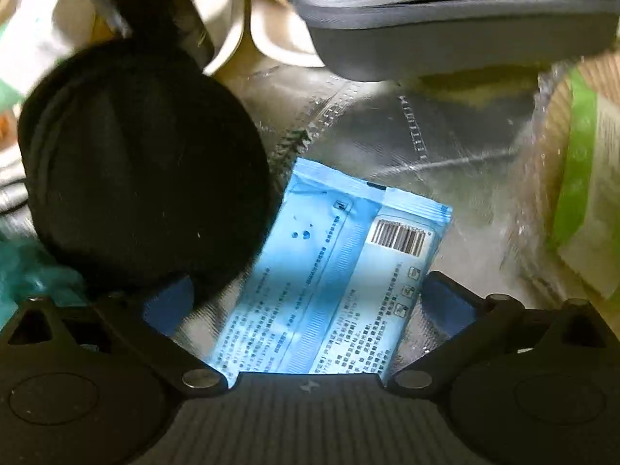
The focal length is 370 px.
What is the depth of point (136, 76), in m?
0.131
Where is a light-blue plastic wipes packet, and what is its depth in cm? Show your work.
Pixel: (333, 283)
Endpoints: (256, 261), (405, 323)
Span in the image = √((405 − 256)² + (323 − 261)²) = 161 px
True span ≈ 6.2 cm
Distance = focal length × true span ÷ span in the image = 370 × 6.2 ÷ 161 = 14.2 cm
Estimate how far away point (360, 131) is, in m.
0.199
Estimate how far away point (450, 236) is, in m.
0.162
